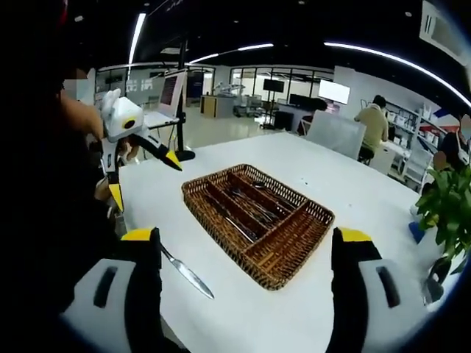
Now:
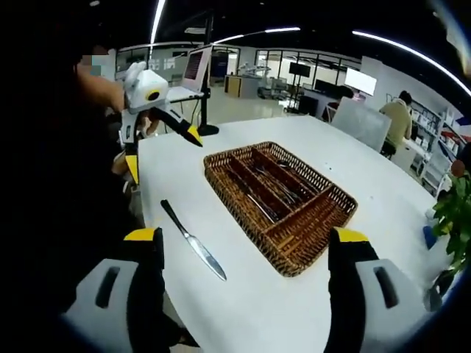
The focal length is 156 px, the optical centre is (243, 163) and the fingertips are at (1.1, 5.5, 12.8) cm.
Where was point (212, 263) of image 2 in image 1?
[199, 283]
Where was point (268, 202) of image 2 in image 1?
[245, 223]
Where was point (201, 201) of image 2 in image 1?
[182, 226]
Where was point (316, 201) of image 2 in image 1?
[293, 217]
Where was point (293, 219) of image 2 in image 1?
[271, 237]
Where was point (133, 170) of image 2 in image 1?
[117, 198]
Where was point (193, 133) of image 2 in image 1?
[172, 158]
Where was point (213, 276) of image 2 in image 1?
[202, 296]
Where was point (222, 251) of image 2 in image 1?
[207, 272]
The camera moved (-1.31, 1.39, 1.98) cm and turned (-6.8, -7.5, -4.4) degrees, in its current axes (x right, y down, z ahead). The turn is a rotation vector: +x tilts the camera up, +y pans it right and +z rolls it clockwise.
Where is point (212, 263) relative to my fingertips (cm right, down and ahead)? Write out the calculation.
Same point in image 1: (199, 283)
Lens distortion: too large to triangulate
Depth by eye ≈ 22.7 cm
Right of the camera ≈ -5.4 cm
Down from the camera ≈ 17.5 cm
Offset = (right, down, depth) - fingertips = (-5.4, 17.5, 22.7) - (1.1, 5.5, 12.8) = (-6.5, 12.0, 9.9) cm
Would closing now pinch that exact spot? no
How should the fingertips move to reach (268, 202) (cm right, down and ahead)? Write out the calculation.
Same point in image 1: (245, 223)
Lens distortion: small
With the camera's turn undone = (245, 223) rotated by (6.8, 7.5, 4.4) degrees = (261, 204)
Disparity in x = 261 - 268 = -7 px, too small to triangulate
Depth by eye ≈ 34.2 cm
Right of the camera ≈ 5.5 cm
Down from the camera ≈ 8.9 cm
Offset = (right, down, depth) - fingertips = (5.5, 8.9, 34.2) - (1.1, 5.5, 12.8) = (4.4, 3.4, 21.4) cm
Would closing now pinch that exact spot? no
